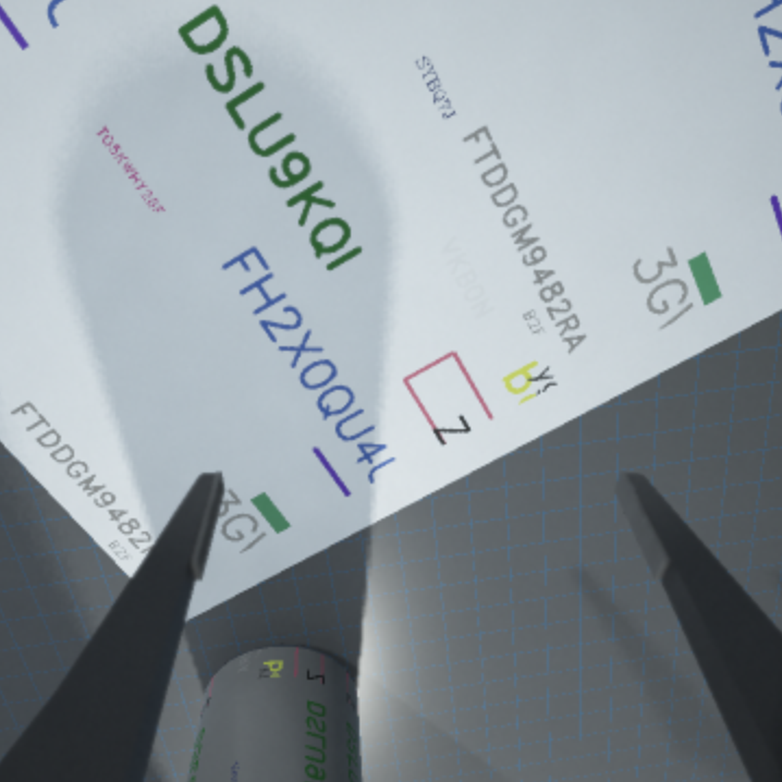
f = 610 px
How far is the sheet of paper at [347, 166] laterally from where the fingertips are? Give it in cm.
left by 1.6
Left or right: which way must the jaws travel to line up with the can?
left
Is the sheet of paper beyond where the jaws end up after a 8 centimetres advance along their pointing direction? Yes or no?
yes
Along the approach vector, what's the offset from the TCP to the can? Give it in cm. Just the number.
1.5
